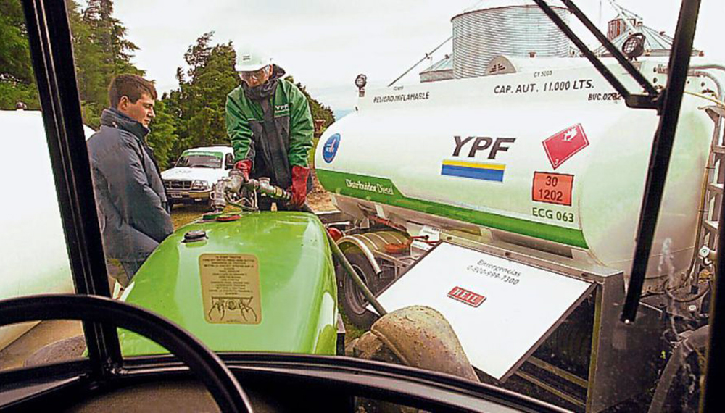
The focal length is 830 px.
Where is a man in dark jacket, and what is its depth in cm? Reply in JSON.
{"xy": [128, 177], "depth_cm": 444.5}
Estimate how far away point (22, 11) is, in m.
3.670
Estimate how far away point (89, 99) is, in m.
3.968
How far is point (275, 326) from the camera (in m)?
4.881
